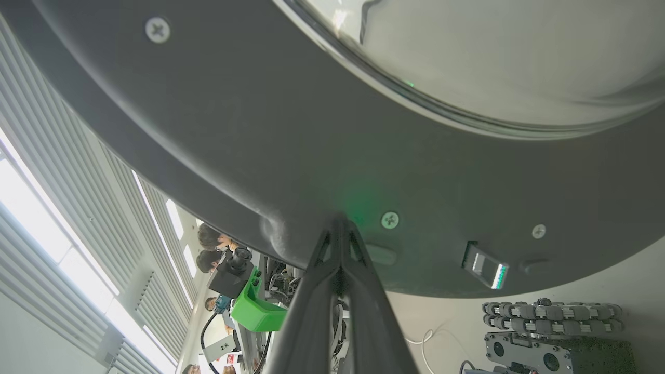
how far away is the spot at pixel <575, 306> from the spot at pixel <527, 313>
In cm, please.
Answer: 5.4 cm
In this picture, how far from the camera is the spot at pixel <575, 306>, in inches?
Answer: 11.6 in
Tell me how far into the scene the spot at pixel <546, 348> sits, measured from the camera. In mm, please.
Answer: 297 mm
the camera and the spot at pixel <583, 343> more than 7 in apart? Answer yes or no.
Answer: yes
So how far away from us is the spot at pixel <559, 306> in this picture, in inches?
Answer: 11.9 in
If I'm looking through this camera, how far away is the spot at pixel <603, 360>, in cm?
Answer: 26.8 cm
